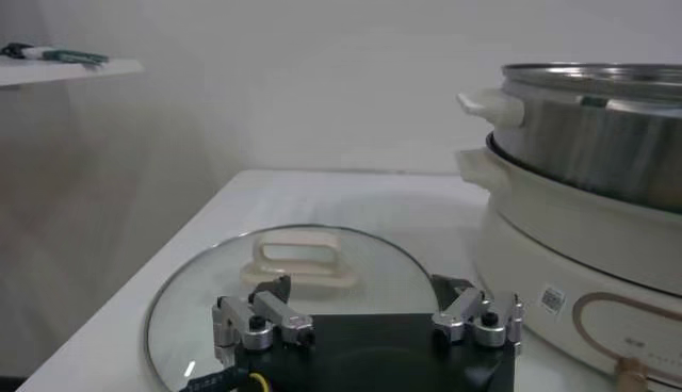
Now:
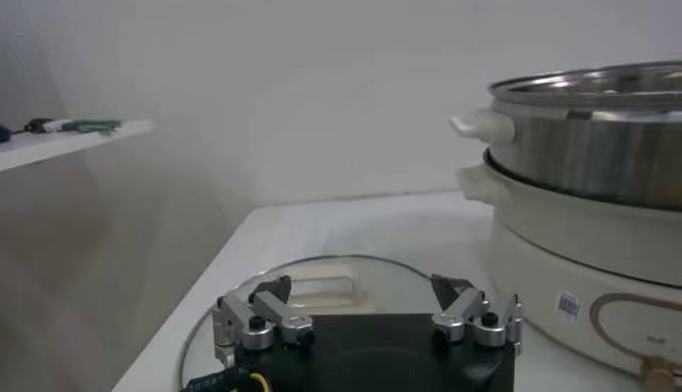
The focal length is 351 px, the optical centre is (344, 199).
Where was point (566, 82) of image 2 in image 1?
[582, 74]
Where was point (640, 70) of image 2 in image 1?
[657, 72]
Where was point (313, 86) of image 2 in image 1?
[318, 49]
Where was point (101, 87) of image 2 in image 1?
[92, 21]
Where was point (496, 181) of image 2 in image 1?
[496, 166]
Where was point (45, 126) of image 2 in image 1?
[24, 51]
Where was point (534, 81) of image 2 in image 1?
[549, 69]
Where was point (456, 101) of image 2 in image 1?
[463, 83]
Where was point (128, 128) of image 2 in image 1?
[115, 65]
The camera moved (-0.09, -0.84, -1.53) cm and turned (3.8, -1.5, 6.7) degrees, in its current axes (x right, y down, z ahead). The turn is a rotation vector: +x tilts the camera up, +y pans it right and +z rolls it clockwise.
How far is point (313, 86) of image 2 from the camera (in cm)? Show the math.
Same point in image 1: (318, 49)
Lens distortion: small
Without the rotation = (318, 49) rotated by (-3.8, 1.5, -6.7) degrees = (312, 79)
Shift in y = 79 - 86 = -7 px, too small to triangulate
Depth ~ 64.8 cm
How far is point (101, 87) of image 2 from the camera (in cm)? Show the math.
Same point in image 1: (92, 21)
Lens distortion: small
Without the rotation = (92, 21) rotated by (-3.8, 1.5, -6.7) degrees = (96, 81)
Shift in y = 81 - 87 = -6 px, too small to triangulate
Depth ~ 66.6 cm
